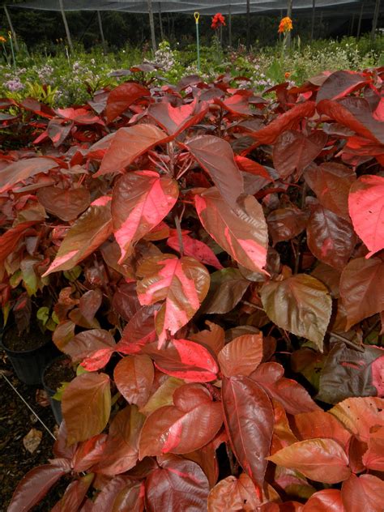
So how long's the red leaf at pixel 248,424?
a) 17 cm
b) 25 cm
a)
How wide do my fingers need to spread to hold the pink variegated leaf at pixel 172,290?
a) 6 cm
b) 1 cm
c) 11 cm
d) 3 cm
c)
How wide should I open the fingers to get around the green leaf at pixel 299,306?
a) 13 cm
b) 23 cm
a)
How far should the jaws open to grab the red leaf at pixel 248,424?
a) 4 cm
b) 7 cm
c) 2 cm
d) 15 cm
b)
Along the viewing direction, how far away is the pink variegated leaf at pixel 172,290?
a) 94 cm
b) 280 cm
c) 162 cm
a)
